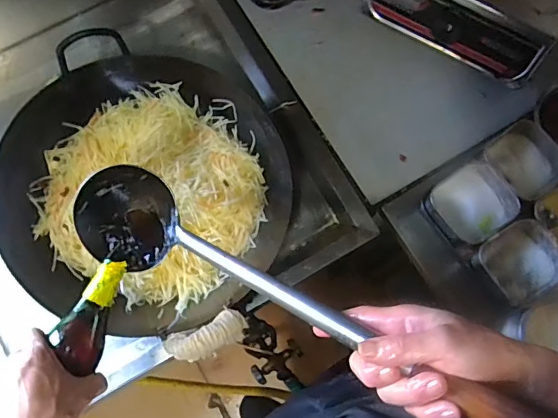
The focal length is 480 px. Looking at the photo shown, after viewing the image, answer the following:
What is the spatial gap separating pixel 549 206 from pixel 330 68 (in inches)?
16.60

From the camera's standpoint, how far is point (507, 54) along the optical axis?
75.9 centimetres

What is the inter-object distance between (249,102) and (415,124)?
0.281 m

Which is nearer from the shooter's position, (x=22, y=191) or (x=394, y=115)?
(x=22, y=191)

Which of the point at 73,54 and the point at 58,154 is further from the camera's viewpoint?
the point at 73,54

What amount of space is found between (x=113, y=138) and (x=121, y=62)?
0.110 meters

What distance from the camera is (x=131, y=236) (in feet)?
1.908

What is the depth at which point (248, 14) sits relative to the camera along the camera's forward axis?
2.812ft

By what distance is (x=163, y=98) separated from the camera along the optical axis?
0.752m

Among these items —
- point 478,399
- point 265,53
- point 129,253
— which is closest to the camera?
point 478,399

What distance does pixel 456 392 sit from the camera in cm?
34.6

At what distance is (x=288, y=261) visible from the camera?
0.747 meters

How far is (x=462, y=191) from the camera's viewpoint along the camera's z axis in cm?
71.0

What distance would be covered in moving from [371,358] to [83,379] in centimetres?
33.3

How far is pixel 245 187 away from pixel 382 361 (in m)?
0.396

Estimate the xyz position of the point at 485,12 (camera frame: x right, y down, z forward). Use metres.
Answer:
(0.321, -0.304, 0.747)

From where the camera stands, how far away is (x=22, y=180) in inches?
26.43

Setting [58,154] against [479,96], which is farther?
[479,96]

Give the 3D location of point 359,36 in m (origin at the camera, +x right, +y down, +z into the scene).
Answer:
(0.136, -0.289, 0.815)

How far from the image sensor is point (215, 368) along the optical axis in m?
1.574

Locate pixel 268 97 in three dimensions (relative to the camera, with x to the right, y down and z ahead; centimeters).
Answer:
(-1.7, -18.9, 82.2)

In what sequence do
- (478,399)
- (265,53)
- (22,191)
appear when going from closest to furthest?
(478,399) < (22,191) < (265,53)

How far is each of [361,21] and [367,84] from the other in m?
0.108
